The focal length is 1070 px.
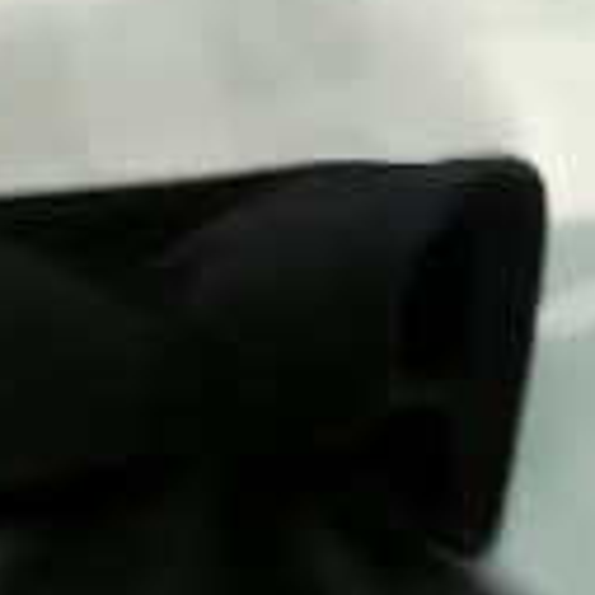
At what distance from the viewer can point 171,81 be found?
299 mm

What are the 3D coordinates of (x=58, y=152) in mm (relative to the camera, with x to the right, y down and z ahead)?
(-70, -43, 311)

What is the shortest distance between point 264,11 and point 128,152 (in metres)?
0.055

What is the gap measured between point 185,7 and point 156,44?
1.3cm

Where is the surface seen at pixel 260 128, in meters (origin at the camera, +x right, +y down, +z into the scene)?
(-0.010, -0.046, 0.295)

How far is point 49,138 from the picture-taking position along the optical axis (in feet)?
1.020

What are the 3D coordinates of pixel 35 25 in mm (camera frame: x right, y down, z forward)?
(-75, -78, 304)

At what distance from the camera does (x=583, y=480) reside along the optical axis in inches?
11.30

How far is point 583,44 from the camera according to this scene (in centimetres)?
26.8

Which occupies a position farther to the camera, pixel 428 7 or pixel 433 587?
pixel 428 7

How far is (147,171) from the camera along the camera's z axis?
0.305 m

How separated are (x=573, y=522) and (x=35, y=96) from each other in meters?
0.191

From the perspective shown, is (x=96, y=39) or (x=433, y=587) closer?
(x=433, y=587)

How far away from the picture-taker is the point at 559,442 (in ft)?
0.941

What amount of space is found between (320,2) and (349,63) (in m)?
0.017

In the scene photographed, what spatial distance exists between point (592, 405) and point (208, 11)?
0.144m

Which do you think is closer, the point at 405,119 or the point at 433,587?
the point at 433,587

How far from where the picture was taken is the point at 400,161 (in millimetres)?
282

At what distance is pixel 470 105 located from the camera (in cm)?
27.8

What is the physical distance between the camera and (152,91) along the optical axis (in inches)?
11.83
